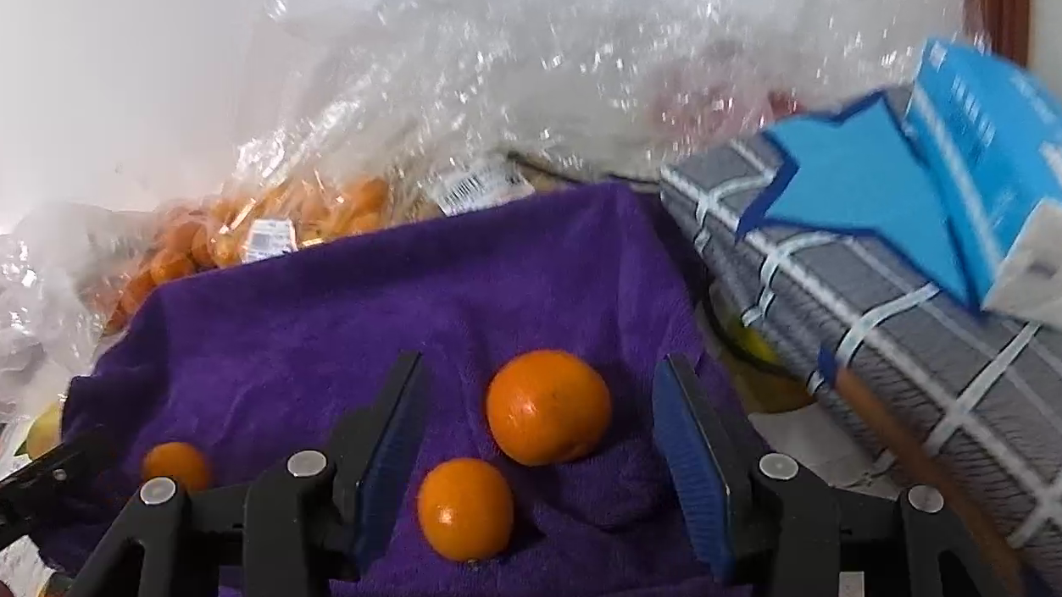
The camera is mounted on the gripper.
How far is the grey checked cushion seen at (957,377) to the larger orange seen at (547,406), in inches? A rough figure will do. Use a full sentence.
The distance of the grey checked cushion seen at (957,377) from the larger orange seen at (547,406) is about 5 inches.
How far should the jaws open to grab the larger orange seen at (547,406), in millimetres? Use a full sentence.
The physical width of the larger orange seen at (547,406) comes out to 44 millimetres.
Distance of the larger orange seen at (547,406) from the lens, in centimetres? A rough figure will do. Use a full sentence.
The camera is separated from the larger orange seen at (547,406) by 16 centimetres.
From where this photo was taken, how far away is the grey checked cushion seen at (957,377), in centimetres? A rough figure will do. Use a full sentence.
The depth of the grey checked cushion seen at (957,377) is 11 centimetres.
